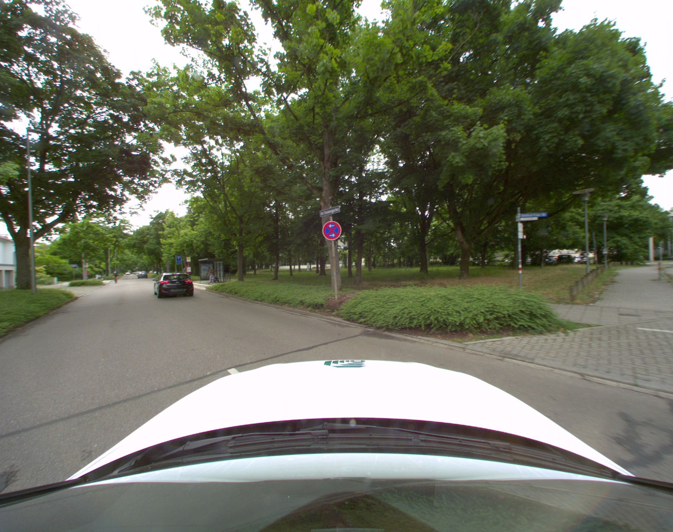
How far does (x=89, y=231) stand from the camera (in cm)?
3241

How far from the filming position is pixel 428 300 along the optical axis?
5812 mm

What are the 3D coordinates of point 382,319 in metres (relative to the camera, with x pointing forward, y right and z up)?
(6.16, 1.00, -1.32)

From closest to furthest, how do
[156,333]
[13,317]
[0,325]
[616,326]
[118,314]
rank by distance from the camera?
[616,326], [156,333], [0,325], [13,317], [118,314]

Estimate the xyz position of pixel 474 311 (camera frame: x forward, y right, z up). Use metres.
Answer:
(5.34, 2.83, -0.97)

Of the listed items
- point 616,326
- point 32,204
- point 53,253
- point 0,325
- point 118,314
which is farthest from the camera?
point 53,253

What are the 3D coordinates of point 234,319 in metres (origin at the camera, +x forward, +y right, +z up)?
(7.93, -3.36, -1.70)

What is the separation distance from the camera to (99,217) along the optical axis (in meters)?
18.8

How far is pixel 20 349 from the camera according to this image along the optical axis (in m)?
5.43

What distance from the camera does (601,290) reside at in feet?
31.9

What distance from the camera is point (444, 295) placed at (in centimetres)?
584

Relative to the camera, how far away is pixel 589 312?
6601 millimetres

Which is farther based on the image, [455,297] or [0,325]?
[0,325]

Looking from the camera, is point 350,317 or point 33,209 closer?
point 350,317

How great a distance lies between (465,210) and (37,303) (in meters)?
20.4

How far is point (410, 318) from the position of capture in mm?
5793

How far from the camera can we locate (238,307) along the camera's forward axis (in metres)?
10.4

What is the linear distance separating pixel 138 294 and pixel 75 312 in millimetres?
7709

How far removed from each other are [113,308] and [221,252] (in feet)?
73.6

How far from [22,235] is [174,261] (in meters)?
30.9

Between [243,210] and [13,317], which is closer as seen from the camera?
[13,317]

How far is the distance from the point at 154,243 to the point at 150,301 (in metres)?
43.1

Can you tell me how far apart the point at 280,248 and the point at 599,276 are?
2214 centimetres
